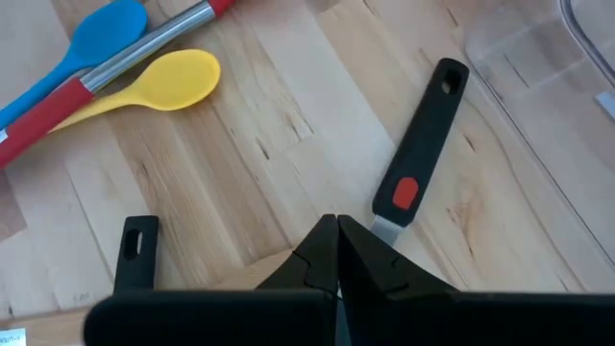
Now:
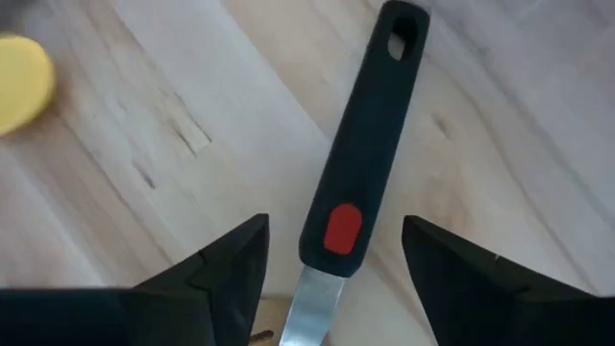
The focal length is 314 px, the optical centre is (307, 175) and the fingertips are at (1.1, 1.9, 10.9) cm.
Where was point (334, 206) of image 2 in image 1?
[401, 177]
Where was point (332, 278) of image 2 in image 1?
[394, 226]
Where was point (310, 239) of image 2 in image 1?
[384, 196]
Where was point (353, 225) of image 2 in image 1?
[411, 191]
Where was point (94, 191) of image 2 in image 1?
[226, 156]
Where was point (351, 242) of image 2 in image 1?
[409, 202]
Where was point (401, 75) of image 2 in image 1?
[448, 104]
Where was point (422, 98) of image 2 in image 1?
[458, 123]
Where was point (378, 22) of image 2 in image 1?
[435, 71]
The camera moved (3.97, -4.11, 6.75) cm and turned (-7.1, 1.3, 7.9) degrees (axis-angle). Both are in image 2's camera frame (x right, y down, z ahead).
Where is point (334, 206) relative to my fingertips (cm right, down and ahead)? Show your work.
In image 1: (401, 177)
Lens distortion: small
Corrected for the turn = (401, 177) rotated by (7.1, -1.3, -7.9) degrees = (391, 126)
Shift in y = 126 − 206 = -80 px
Pixels from centre = 126 − 175 = -49 px
Depth = (focal length × move down − pixels from centre × move ahead) / shift = (314 × (-4.11) − (-49) × 6.75) / (-80) = (-1290.54 − (-330.75)) / (-80) = -959.79 / (-80) = 12.0 cm
Right of the camera = (x − centre x) × depth / focal length = (334 − 307) × 12.0 / 314 = 1.0 cm
Down from the camera = (y − centre y) × depth / focal length = (206 − 175) × 12.0 / 314 = 1.2 cm
Offset = (right, down, depth) − fingertips = (1.0, 1.2, 12.0) − (1.1, 1.9, 10.9) = (-0.1, -0.7, 1.1) cm
If I closed now, would that point be between the fingertips? maybe
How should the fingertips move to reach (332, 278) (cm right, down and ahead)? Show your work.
In image 1: (394, 226)
Lens distortion: small
Corrected for the turn = (394, 226) rotated by (7.1, -1.3, -7.9) degrees = (389, 175)
Shift in y = 175 − 278 = -103 px
Pixels from centre = 175 − 175 = 0 px
Depth = (focal length × move down − pixels from centre × move ahead) / shift = (314 × (-4.11) − 0 × 6.75) / (-103) = (-1290.54 − 0) / (-103) = -1290.54 / (-103) = 12.5 cm
Right of the camera = (x − centre x) × depth / focal length = (332 − 307) × 12.5 / 314 = 1.0 cm
Down from the camera = (y − centre y) × depth / focal length = (278 − 175) × 12.5 / 314 = 4.1 cm
Offset = (right, down, depth) − fingertips = (1.0, 4.1, 12.5) − (1.1, 1.9, 10.9) = (-0.1, 2.2, 1.6) cm
If I closed now, would that point be between the fingertips? no
